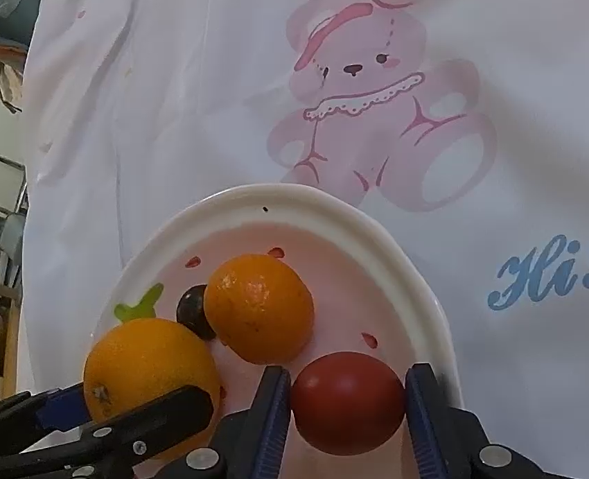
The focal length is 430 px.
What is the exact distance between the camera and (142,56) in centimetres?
32.1

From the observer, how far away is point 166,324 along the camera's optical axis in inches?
6.81

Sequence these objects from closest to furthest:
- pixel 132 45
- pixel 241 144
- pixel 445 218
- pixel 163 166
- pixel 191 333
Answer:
pixel 445 218 < pixel 191 333 < pixel 241 144 < pixel 163 166 < pixel 132 45

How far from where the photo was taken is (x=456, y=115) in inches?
5.93

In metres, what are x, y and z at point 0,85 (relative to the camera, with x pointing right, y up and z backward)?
(-0.585, 0.308, -0.655)

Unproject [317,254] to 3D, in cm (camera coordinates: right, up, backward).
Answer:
(0.9, -0.6, -16.6)

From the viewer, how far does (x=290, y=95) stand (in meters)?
0.212

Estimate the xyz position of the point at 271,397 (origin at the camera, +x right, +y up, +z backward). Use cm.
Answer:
(-0.6, -3.8, -9.9)

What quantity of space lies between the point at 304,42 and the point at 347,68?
43 millimetres

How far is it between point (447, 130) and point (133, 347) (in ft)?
0.488

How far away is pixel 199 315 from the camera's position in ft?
0.596

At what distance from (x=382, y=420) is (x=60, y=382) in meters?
0.232

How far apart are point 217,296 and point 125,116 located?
0.205 m

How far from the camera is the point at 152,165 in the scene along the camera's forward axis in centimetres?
25.6

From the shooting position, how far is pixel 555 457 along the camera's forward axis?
9.4cm

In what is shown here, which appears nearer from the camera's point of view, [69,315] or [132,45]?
[69,315]

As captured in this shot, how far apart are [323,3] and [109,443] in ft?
0.783

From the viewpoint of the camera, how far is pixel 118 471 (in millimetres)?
112

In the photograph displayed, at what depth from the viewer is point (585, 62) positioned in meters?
0.119

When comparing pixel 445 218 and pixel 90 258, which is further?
pixel 90 258

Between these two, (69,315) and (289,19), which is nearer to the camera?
(289,19)

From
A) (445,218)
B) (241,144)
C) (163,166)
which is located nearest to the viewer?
(445,218)

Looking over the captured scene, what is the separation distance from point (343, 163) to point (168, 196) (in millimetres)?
111
